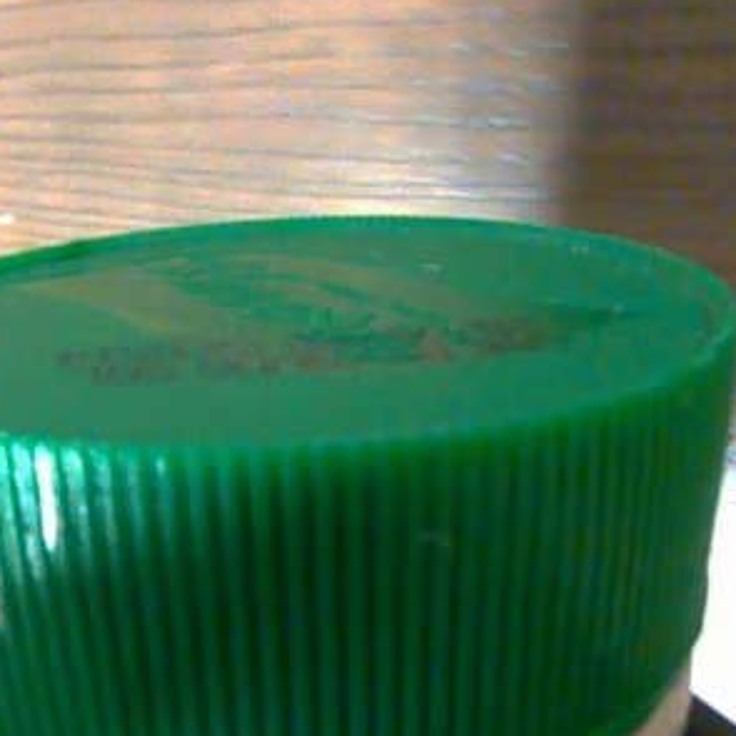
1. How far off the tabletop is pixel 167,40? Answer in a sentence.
It's 0mm up.
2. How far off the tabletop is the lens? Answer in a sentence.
It's 142mm up.
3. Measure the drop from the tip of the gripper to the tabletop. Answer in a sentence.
The drop is 77mm.
